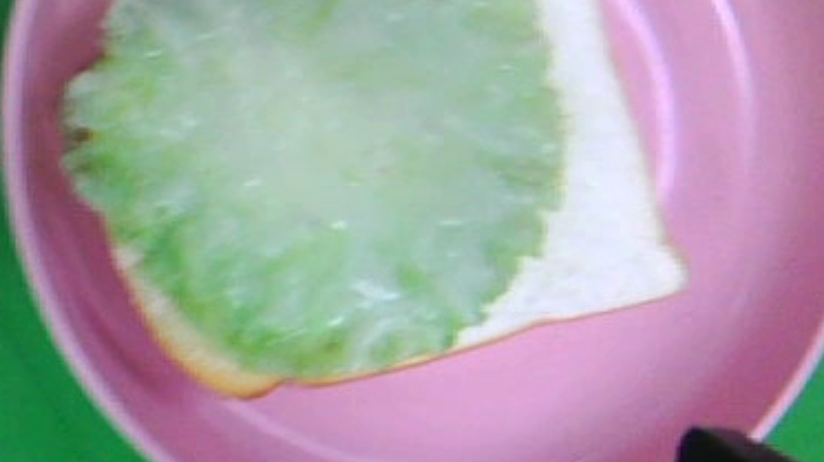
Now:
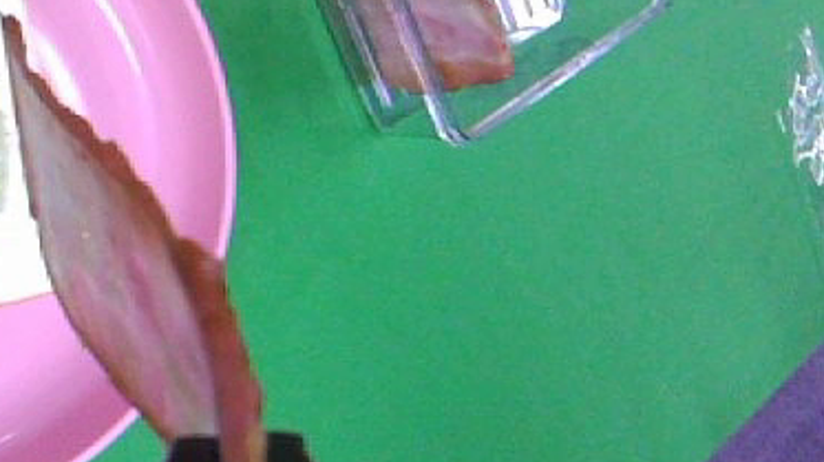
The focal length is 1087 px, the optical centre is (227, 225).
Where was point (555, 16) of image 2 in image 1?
out of view
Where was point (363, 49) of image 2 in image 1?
out of view
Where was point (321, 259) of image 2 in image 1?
out of view
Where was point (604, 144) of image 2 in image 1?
out of view
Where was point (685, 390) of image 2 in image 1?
out of view
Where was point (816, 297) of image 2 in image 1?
out of view
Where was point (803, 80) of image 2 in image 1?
out of view
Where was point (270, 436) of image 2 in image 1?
on the gripper
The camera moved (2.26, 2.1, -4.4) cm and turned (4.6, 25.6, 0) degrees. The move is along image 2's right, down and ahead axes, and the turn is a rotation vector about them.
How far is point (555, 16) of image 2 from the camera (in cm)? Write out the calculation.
In image 1: out of view, so can't triangulate
Depth ≈ 48.0 cm
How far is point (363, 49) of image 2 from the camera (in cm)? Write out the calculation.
In image 1: out of view, so can't triangulate
Depth ≈ 41.4 cm
